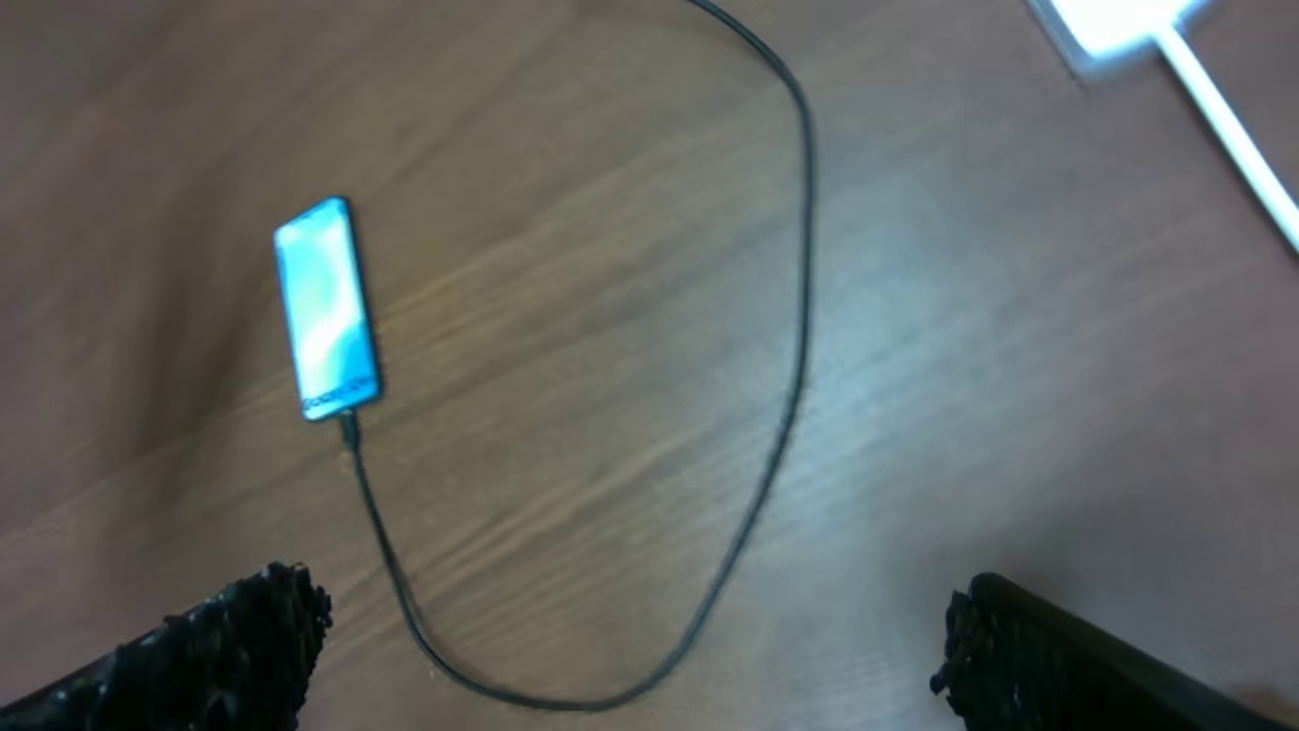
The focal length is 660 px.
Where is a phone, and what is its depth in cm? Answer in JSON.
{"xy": [335, 364], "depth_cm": 47.4}
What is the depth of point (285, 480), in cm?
49.6
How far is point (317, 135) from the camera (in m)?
0.514
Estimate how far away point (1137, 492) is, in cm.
28.4
